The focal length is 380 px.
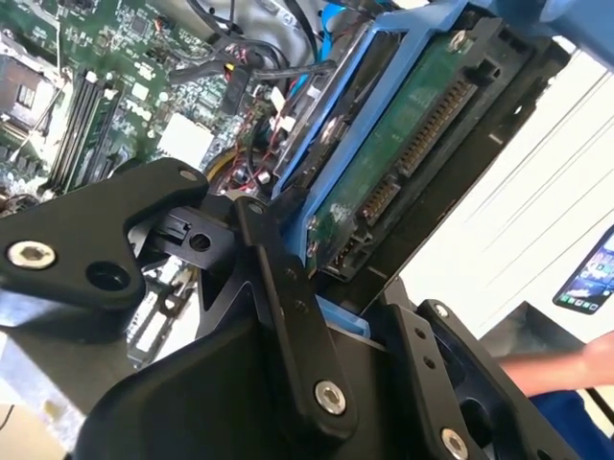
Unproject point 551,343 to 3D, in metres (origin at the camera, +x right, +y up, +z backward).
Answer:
(0.525, -0.247, -0.803)

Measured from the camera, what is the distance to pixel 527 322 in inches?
31.16

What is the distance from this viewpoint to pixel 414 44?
0.116 meters

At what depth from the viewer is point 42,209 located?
7.4cm

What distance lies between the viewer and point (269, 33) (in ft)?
1.203

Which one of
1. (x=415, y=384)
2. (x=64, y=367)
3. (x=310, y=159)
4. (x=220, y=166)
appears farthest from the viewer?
(x=220, y=166)

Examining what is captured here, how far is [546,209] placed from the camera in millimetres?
431

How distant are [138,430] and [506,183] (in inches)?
17.62

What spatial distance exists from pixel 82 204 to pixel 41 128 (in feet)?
1.358

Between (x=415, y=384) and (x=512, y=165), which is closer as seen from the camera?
(x=415, y=384)

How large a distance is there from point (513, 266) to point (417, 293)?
12.4 centimetres

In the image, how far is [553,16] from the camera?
0.274 ft

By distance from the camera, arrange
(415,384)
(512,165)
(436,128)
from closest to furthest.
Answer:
(415,384) < (436,128) < (512,165)

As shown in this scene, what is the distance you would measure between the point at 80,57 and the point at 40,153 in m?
0.120

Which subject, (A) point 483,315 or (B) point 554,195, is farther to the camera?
(A) point 483,315

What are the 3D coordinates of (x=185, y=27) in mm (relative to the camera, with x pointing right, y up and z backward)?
(-115, 194, -364)

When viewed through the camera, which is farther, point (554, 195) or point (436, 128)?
point (554, 195)

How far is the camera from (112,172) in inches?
16.53

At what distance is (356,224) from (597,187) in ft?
1.405

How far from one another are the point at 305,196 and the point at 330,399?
88 mm

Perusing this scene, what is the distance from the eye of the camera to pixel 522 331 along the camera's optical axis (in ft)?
2.639

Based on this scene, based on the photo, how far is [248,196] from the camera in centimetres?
11.9

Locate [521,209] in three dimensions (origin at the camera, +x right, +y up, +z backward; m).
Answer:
(0.248, 0.021, -0.433)
